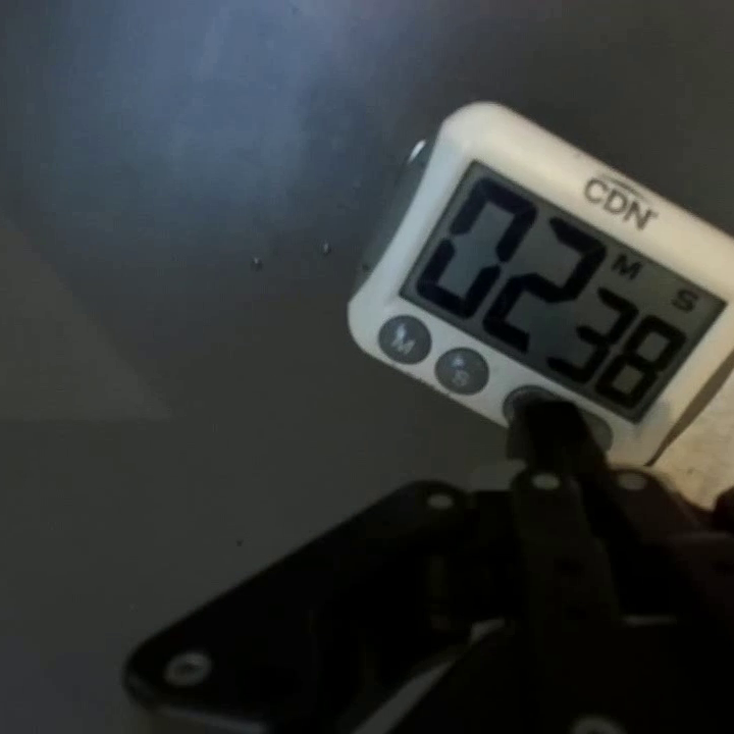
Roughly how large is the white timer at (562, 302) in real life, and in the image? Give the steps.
True span ≈ 8.0 cm
Endpoints: (392, 205), (705, 384)
Span in pixels = sqrt((705 - 392)^2 + (384 - 205)^2) = 361 px
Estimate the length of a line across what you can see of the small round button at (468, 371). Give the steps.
True span ≈ 1.2 cm
Endpoints: (435, 371), (487, 371)
Span in pixels = 487 - 435 = 52 px
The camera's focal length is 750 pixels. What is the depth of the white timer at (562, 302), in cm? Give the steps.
Depth = focal length * true span / span in pixels = 750 * 8.0 / 361 = 16.6 cm
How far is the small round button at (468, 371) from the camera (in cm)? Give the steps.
Depth = focal length * true span / span in pixels = 750 * 1.2 / 52 = 17.3 cm
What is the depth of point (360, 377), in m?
0.203
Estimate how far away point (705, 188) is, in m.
0.178
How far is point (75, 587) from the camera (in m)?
0.237
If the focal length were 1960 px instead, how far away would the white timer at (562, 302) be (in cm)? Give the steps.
Depth = focal length * true span / span in pixels = 1960 * 8.0 / 361 = 43.4 cm
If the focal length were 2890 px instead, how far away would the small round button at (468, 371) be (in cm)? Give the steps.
Depth = focal length * true span / span in pixels = 2890 * 1.2 / 52 = 66.7 cm
